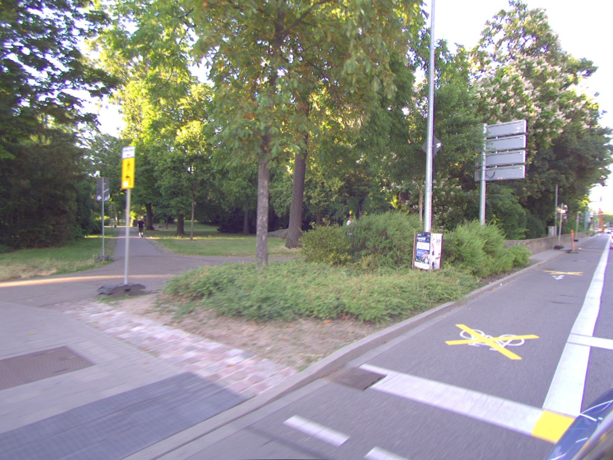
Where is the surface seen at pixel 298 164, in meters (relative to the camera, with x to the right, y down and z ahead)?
(-0.43, -3.21, 19.41)

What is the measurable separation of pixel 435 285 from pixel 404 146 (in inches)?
282

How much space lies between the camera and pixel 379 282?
22.3 ft

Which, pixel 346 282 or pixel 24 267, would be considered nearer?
pixel 346 282

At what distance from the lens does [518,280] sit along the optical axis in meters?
10.8

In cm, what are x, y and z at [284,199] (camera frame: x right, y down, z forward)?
(-198, -258, 3327)

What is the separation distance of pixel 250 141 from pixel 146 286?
4.02m

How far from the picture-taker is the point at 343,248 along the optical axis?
34.1 ft

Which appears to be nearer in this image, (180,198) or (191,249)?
(191,249)

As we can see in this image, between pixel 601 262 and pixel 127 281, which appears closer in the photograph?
pixel 127 281

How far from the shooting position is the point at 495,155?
15687mm

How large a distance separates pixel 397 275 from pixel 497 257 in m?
5.08

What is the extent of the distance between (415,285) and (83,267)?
406 inches

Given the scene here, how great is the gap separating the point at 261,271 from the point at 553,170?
81.7ft

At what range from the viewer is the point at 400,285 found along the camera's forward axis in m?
6.86

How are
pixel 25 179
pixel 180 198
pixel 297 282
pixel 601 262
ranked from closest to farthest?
pixel 297 282, pixel 601 262, pixel 25 179, pixel 180 198

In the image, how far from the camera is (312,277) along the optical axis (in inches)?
258

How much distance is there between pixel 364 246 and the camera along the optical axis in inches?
424

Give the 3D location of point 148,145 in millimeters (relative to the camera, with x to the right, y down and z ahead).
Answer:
(-14571, -7518, 34168)

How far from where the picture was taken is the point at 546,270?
1360 centimetres

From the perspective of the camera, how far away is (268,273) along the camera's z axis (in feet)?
23.2

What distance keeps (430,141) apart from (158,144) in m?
30.6

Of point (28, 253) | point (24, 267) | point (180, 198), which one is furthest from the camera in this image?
point (180, 198)
